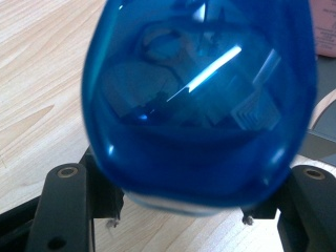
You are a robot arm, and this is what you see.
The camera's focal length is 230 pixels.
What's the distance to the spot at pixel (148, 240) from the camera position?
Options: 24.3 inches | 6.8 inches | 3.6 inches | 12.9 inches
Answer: 6.8 inches
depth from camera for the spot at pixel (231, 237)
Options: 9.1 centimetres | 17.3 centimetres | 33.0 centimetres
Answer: 17.3 centimetres
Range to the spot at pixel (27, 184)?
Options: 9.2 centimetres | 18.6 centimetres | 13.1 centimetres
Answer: 18.6 centimetres
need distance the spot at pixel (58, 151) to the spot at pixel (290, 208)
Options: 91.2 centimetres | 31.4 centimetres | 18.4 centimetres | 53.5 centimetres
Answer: 18.4 centimetres
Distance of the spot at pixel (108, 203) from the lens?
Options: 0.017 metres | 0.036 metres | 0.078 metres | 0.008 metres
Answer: 0.078 metres
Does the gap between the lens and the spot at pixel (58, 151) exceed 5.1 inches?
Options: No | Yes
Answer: Yes
